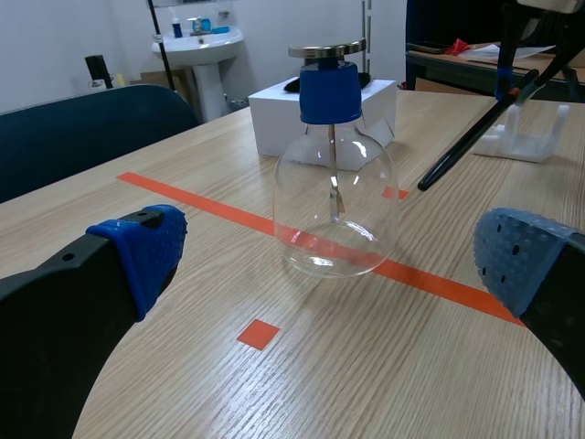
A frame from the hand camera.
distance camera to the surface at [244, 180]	42 centimetres
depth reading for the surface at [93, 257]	8 centimetres
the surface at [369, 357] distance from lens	20 centimetres
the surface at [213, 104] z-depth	229 centimetres
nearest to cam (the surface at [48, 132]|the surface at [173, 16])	the surface at [48, 132]
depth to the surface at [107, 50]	199 centimetres
